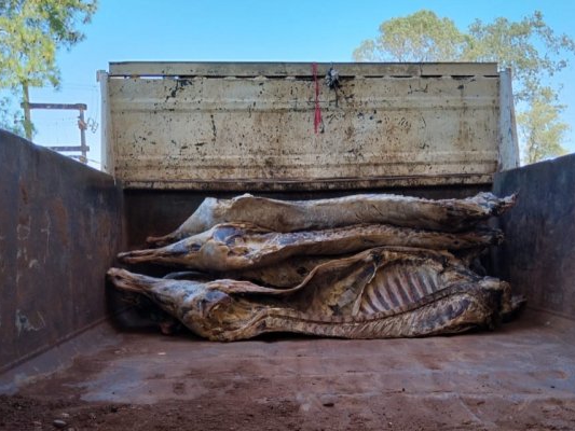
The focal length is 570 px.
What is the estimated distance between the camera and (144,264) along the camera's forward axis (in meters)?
2.94

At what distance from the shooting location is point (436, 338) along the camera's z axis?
89.7 inches

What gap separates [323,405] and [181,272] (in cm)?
160

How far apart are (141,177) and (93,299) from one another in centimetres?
116

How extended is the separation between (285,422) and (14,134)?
1.22 meters

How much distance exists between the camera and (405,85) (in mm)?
3520

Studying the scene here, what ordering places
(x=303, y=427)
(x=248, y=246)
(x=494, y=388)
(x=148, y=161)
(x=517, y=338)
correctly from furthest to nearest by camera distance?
(x=148, y=161) > (x=248, y=246) > (x=517, y=338) > (x=494, y=388) > (x=303, y=427)

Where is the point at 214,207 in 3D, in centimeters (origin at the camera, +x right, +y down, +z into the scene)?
(-36, -4, 278)

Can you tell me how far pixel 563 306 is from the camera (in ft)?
7.75

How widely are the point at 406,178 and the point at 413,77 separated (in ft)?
2.31

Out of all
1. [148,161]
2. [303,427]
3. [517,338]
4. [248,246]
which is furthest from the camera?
[148,161]

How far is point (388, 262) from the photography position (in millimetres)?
2635

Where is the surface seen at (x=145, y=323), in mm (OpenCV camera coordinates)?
(-691, 527, 2789)

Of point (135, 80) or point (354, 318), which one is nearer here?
point (354, 318)

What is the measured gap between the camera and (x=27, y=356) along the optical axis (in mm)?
1749

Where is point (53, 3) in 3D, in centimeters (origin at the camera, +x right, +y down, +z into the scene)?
(-509, -461, 1253)

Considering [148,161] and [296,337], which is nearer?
[296,337]

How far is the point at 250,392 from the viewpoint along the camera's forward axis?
5.10 feet

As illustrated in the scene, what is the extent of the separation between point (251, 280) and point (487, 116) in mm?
1883

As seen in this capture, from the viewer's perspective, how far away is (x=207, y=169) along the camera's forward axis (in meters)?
3.43

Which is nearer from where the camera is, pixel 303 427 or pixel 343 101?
pixel 303 427

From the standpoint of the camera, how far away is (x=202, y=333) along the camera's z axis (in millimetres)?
2373

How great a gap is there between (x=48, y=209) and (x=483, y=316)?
5.72ft
